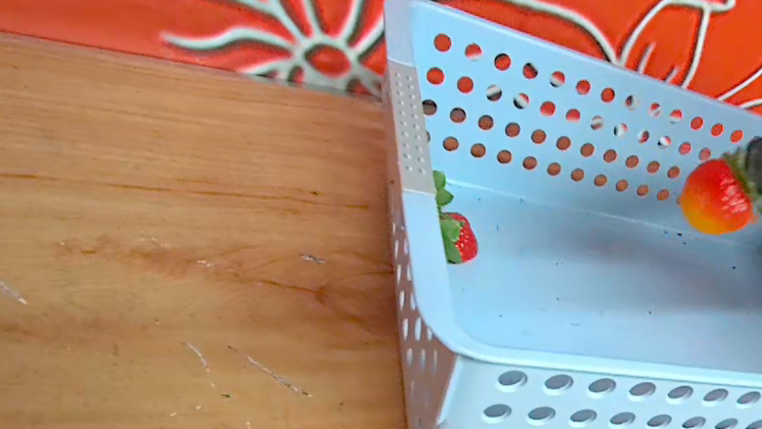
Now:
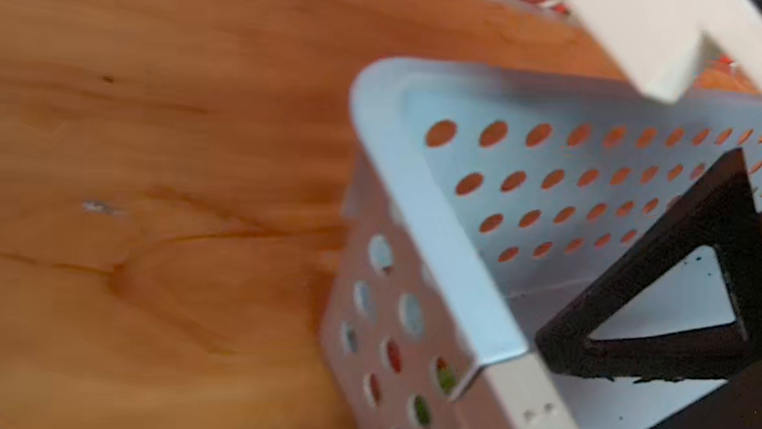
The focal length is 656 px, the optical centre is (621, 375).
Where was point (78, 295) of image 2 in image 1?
[300, 301]
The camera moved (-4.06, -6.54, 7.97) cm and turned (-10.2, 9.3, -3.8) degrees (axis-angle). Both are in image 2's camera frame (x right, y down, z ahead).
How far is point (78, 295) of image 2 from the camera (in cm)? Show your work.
In image 1: (300, 301)
Lens distortion: small
Corrected for the turn = (300, 301) rotated by (10.2, -9.3, 3.8) degrees = (148, 136)
Disparity in y = 136 - 295 = -159 px
Pixels from centre = 136 - 375 = -239 px
Depth = (focal length × move down - pixels from centre × move ahead) / disparity = (656 × (-6.54) - (-239) × 7.97) / (-159) = (-4290.24 - (-1904.83)) / (-159) = -2385.41 / (-159) = 15.0 cm
